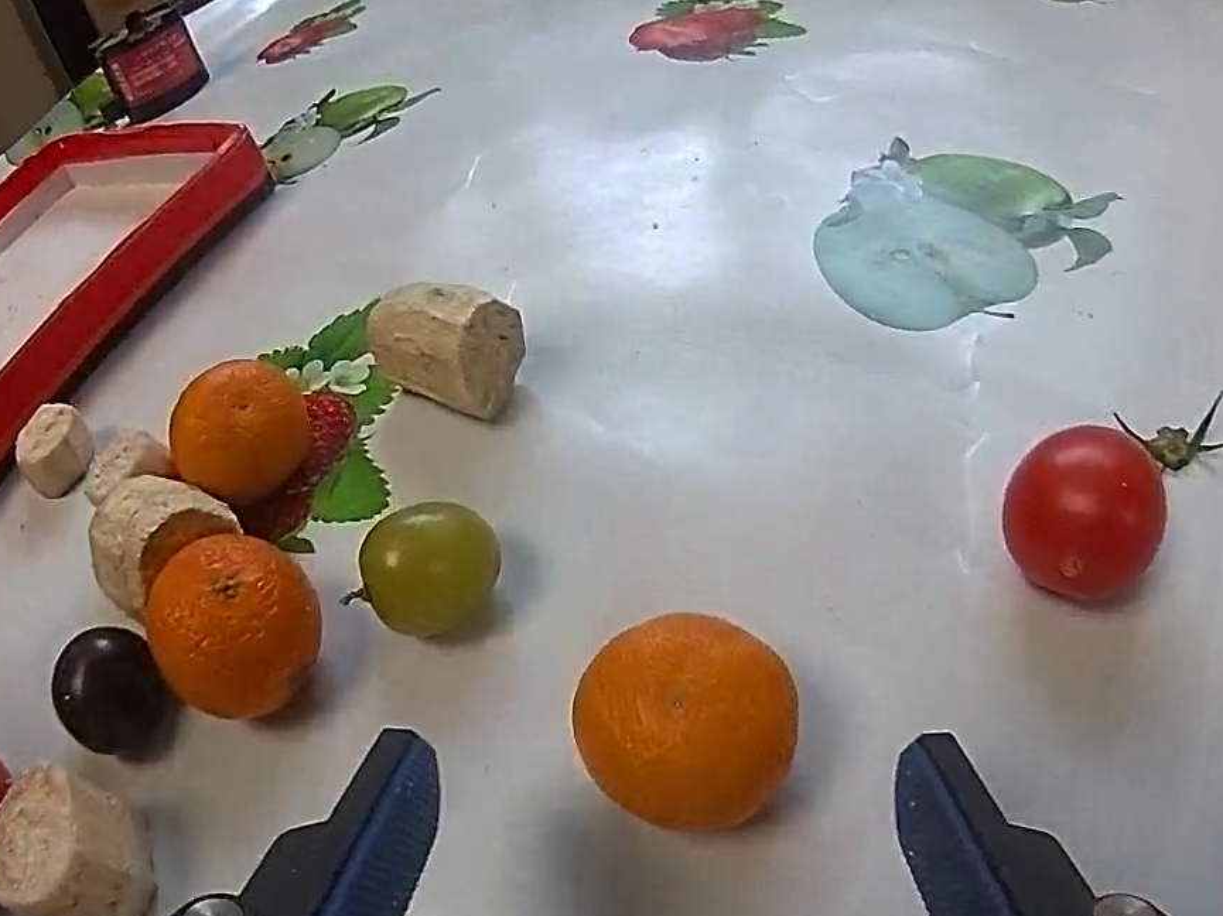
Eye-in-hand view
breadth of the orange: 3.5 cm
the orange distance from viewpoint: 12.4 cm
